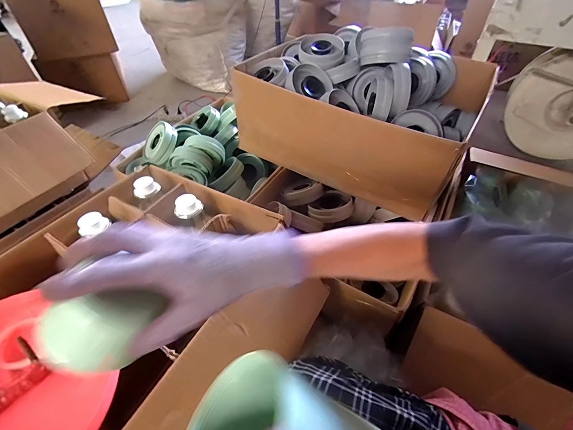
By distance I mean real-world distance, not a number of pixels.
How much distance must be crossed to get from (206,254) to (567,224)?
1.132 metres

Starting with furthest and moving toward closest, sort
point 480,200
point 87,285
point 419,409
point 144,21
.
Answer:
point 144,21 → point 480,200 → point 419,409 → point 87,285

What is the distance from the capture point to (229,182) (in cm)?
91.8

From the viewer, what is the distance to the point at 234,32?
2258mm

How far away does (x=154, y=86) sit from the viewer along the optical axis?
2083 mm

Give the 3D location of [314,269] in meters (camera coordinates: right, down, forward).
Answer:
(0.029, 0.055, 0.293)

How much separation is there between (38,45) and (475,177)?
231.3cm

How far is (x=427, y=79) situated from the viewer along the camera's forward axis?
35.28 inches

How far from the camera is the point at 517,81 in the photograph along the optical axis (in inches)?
61.09

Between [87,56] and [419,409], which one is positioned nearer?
[419,409]

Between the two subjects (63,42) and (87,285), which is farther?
(63,42)

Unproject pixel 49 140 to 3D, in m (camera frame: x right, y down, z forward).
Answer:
(-0.659, -0.207, 0.808)

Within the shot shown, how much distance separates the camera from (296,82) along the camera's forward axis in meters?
0.776

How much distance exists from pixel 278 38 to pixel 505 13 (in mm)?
1440

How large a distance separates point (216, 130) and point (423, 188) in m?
0.762

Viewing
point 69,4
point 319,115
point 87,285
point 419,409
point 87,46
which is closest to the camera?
point 87,285

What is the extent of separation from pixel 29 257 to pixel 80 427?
34.4 cm

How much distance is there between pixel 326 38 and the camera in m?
0.897

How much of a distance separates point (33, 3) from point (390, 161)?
6.616 ft

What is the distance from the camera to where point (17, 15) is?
151.1cm

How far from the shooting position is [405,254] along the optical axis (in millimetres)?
309

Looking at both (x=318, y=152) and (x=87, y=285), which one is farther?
(x=318, y=152)

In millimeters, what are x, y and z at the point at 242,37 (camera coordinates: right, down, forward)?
(-353, -1440, 2343)
